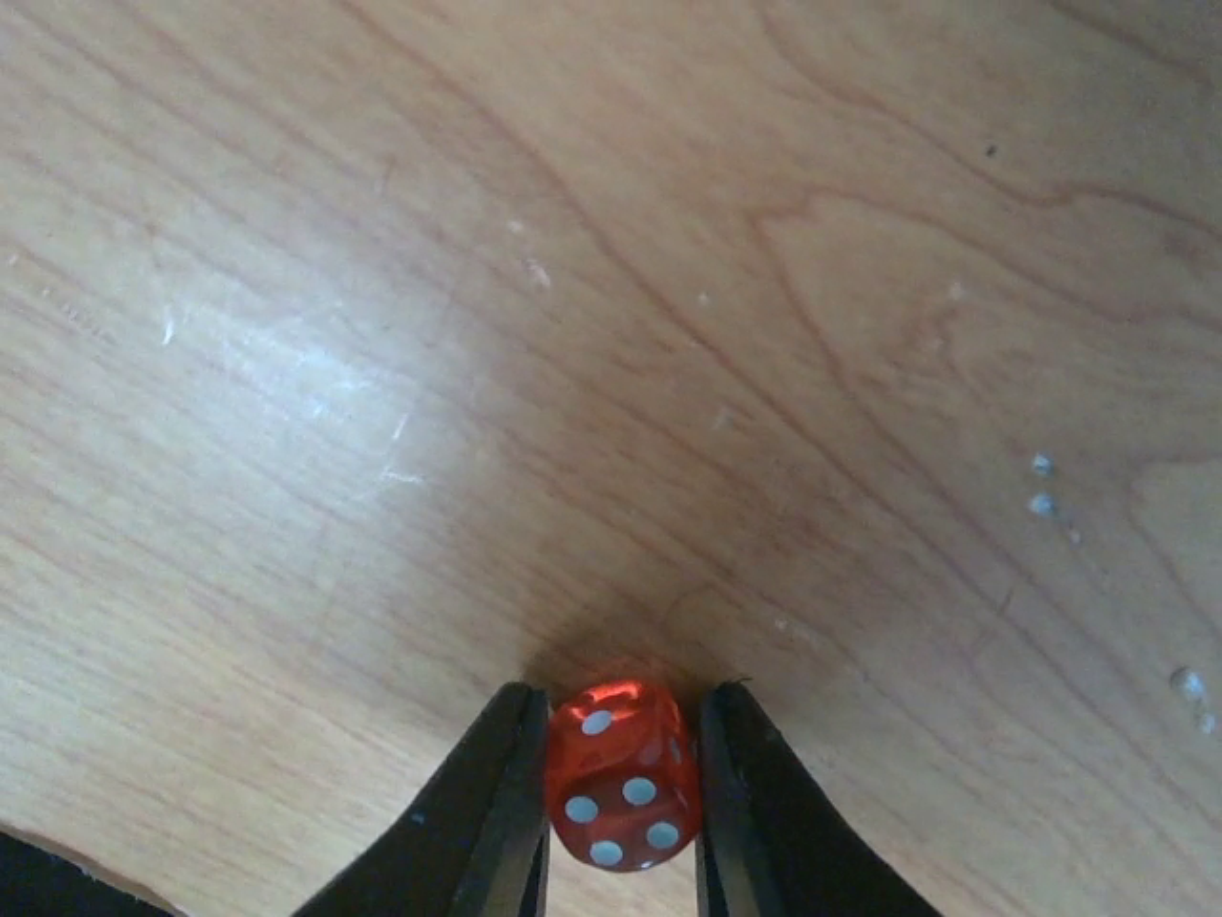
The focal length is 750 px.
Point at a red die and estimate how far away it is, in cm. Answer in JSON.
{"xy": [621, 782], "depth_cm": 8.4}
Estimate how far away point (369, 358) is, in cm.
8.3
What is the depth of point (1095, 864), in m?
0.102
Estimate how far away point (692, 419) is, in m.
0.084
